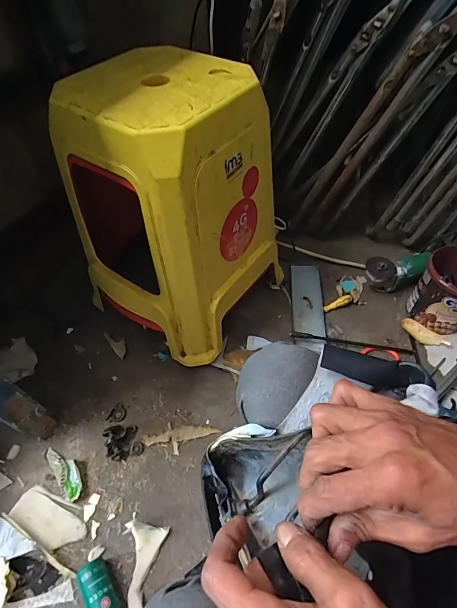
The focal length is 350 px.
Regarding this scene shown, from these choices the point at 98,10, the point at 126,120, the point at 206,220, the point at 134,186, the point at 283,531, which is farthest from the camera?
the point at 98,10

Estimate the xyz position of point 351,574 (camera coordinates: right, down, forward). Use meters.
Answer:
(0.069, 0.152, 0.194)

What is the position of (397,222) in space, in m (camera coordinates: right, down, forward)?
(0.448, -0.217, 0.919)

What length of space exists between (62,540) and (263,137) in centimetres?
74.2

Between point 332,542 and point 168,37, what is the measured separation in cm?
90.7

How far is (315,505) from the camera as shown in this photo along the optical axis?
0.23 m

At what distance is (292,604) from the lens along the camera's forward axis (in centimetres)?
19.1

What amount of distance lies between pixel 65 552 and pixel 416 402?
0.60 metres

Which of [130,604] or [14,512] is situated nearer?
[130,604]

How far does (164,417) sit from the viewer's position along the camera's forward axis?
69.7cm

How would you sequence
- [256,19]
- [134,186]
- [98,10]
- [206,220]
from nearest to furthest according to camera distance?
1. [134,186]
2. [206,220]
3. [256,19]
4. [98,10]

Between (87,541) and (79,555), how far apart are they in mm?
20

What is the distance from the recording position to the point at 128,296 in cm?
68.3

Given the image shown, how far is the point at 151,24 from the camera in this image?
0.73 metres

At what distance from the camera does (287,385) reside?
1.064 ft

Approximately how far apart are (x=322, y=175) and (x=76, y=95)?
1.904 ft

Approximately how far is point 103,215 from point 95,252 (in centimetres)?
11.0

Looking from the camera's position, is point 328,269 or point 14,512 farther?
point 328,269

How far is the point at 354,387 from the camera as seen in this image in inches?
10.93

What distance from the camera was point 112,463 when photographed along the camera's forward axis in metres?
0.64

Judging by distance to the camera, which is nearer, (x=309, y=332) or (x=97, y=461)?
(x=97, y=461)

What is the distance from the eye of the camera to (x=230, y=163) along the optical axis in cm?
52.7

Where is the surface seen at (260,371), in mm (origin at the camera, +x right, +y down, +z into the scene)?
(32, 67, 344)
